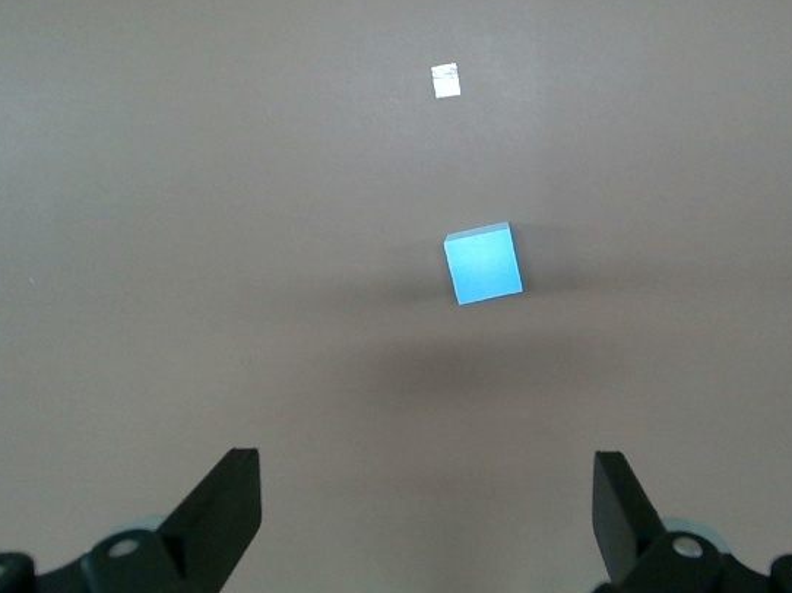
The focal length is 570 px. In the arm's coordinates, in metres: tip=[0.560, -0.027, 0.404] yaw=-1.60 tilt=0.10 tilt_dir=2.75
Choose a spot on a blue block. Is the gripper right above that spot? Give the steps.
Blue block: at (481, 253)
Where the gripper would land: (467, 243)
Offset right in the picture ≈ 0.012 m
Offset up in the picture ≈ -0.011 m
Picture right, in the arm's axes = (cos(yaw), sin(yaw)) = (cos(-1.60), sin(-1.60)) = (-0.029, -1.000)
Picture up, in the arm's axes = (-sin(yaw), cos(yaw)) = (1.000, -0.029)
Move = offset right × picture right + offset up × picture up = 0.012 × (-0.029, -1.000) + (-0.011) × (1.000, -0.029) = (-0.011, -0.012) m
Goal = tip + move = (0.560, -0.027) + (-0.011, -0.012) = (0.549, -0.039) m
Length of the move = √((-0.011)² + (-0.012)²) = 0.016 m
Lined up (within 0.02 m)? 0.016 < 0.02, so yes
